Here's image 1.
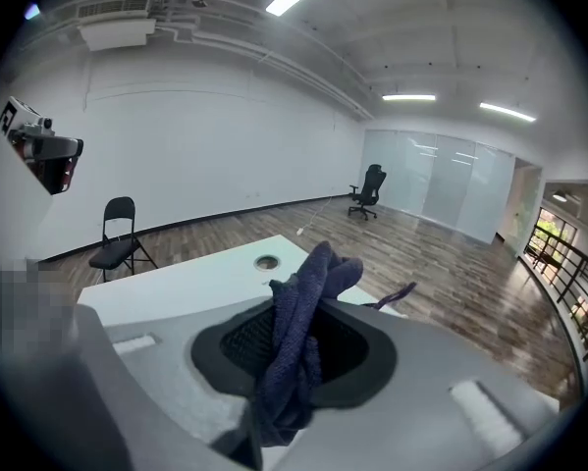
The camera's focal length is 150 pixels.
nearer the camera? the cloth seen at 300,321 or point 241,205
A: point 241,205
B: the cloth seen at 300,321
B
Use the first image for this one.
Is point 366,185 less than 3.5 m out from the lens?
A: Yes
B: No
A
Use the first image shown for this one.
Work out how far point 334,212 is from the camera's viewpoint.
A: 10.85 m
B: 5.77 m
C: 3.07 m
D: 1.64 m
C
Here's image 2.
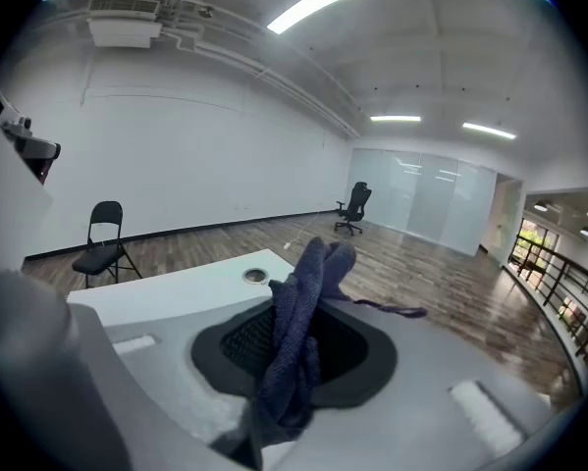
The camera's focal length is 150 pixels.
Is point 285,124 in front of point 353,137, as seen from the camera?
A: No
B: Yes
B
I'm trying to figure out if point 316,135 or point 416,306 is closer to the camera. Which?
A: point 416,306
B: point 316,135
A
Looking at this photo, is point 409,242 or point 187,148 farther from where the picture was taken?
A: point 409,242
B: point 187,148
A
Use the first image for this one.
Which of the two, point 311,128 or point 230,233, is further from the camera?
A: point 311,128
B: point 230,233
A
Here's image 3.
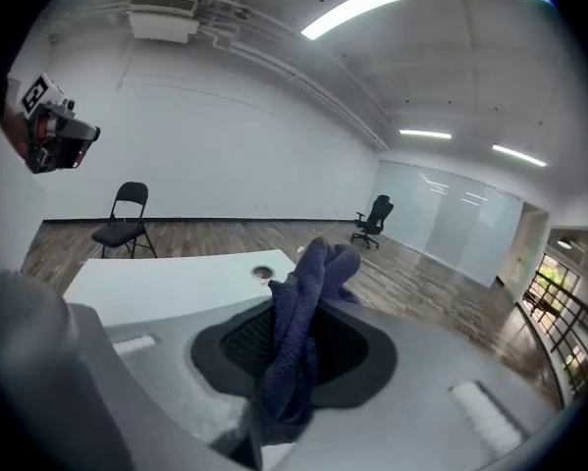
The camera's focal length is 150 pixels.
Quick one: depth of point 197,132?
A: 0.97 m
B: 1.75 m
B
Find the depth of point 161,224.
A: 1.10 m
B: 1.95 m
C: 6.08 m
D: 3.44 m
B
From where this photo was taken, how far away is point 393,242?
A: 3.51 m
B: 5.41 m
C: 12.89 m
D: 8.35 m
A
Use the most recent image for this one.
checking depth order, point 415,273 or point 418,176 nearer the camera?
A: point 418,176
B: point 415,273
B
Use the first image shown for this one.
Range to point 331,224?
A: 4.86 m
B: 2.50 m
B
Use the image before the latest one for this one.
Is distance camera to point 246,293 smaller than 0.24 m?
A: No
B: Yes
A
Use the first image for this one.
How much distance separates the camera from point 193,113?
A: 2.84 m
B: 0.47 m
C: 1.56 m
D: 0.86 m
C
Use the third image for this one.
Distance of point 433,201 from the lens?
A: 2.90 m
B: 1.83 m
A
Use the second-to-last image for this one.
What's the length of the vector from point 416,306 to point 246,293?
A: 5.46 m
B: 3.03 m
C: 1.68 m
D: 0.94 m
C
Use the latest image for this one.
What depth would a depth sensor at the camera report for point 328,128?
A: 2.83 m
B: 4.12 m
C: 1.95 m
A
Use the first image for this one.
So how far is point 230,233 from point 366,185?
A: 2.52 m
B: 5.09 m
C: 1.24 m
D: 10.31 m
A
